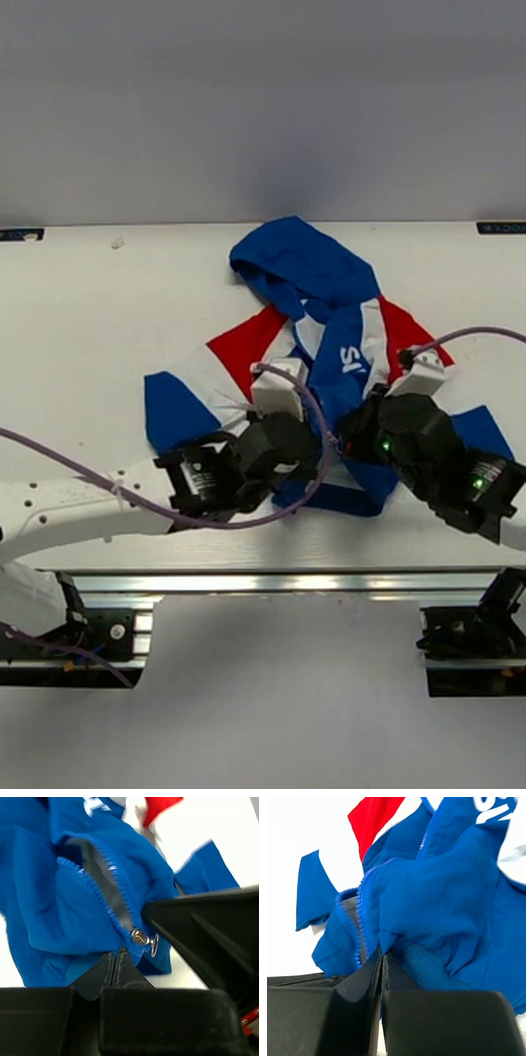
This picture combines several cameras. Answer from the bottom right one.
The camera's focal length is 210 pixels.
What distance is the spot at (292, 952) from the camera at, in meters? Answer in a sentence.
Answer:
The distance between the lens and the spot at (292, 952) is 0.434 m.
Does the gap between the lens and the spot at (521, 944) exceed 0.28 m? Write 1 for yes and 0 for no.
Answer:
0
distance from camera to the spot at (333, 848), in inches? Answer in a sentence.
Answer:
From where the picture was taken, the spot at (333, 848) is about 15.9 in away.
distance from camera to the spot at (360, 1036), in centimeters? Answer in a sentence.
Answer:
The spot at (360, 1036) lies at roughly 5.9 cm from the camera.
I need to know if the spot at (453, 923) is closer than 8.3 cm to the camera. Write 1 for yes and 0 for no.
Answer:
0
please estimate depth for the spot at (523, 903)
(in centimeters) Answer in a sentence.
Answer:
The range from the camera to the spot at (523, 903) is 22.9 cm.
